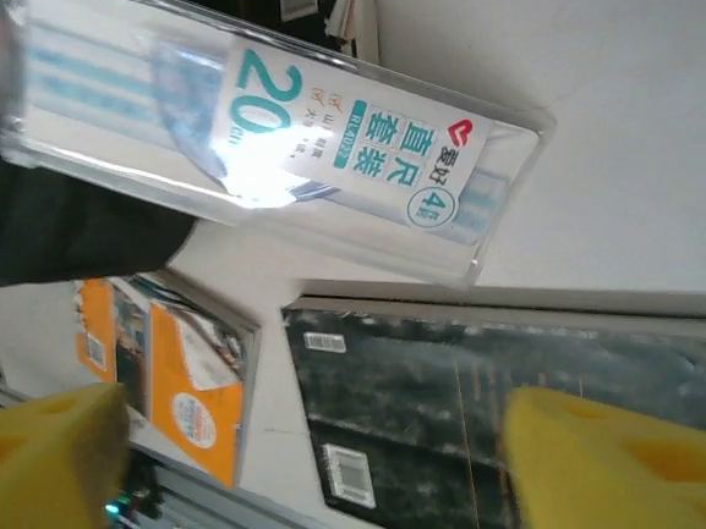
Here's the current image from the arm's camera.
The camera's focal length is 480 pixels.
How far to go forward till I'm level with the cover at [405, 391]? Use a full sentence.
Answer: The approach-axis offset between the TCP and the cover at [405, 391] is 11.9 centimetres.
teleop check: sideways distance from claw to the cover at [405, 391]? Use a full sentence.
Answer: The left-right offset of the cover at [405, 391] with respect to the end effector is 4.6 centimetres to the right.
